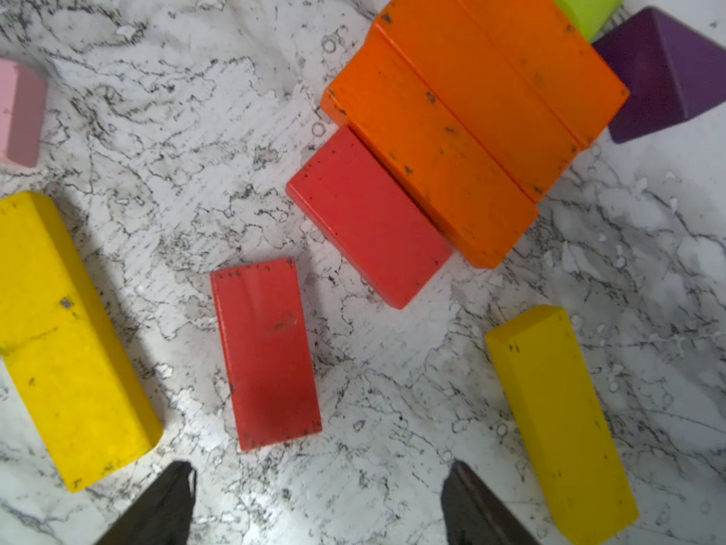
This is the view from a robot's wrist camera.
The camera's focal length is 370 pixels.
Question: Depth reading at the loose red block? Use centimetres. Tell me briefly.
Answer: Roughly 13.1cm.

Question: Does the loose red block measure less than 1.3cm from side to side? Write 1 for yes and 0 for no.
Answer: 0

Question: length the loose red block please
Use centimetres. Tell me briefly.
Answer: Roughly 6.0cm.

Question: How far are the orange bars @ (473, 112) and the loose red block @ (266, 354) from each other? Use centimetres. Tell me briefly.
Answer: About 11.4cm.

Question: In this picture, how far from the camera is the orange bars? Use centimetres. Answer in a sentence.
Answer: I'd say 13.9cm.

